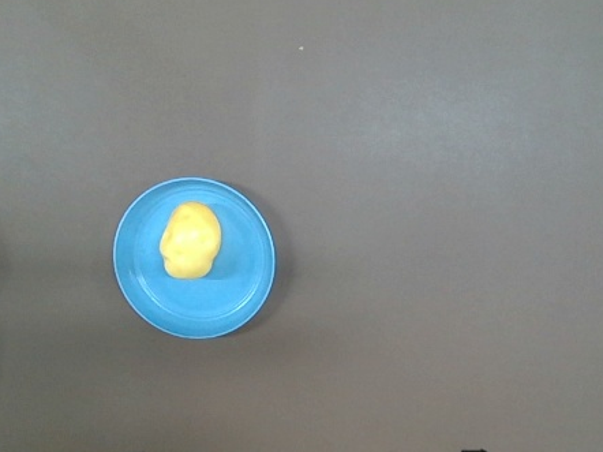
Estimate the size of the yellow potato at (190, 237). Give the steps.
Actual size: about 8.9 cm
Edge pixels: (190, 202), (190, 277)
Apparent size = 277 - 202 = 75 px
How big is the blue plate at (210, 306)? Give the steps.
Actual size: about 19.8 cm
Edge pixels: (113, 258), (274, 258)
Apparent size = 274 - 113 = 161 px
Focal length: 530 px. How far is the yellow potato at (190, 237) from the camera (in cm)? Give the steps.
Distance from the camera = focal length * actual size / apparent size = 530 * 8.9 / 75 = 62.9 cm
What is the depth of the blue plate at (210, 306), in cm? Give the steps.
Distance from the camera = focal length * actual size / apparent size = 530 * 19.8 / 161 = 65.2 cm
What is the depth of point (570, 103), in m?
0.624
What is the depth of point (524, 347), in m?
0.672
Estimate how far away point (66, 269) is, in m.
0.667
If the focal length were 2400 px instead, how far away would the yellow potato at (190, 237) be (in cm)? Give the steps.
Distance from the camera = focal length * actual size / apparent size = 2400 * 8.9 / 75 = 284.8 cm
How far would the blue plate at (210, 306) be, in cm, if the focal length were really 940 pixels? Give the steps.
Distance from the camera = focal length * actual size / apparent size = 940 * 19.8 / 161 = 115.6 cm
